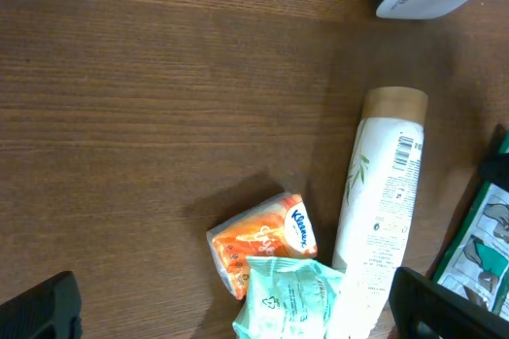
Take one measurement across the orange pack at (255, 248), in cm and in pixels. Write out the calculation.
True size ≈ 7.6 cm
Edge pixels: (217, 268), (309, 221)
Apparent size = sqrt((309 - 217)^2 + (268 - 221)^2) = 103 px
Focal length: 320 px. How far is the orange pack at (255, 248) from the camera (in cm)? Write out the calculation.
Distance = focal length * true size / apparent size = 320 * 7.6 / 103 = 23.6 cm
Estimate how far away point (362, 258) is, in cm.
24.8
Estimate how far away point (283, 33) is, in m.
0.262
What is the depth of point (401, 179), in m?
0.245
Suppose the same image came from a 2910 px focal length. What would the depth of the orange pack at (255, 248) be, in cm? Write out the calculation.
Distance = focal length * true size / apparent size = 2910 * 7.6 / 103 = 214.7 cm
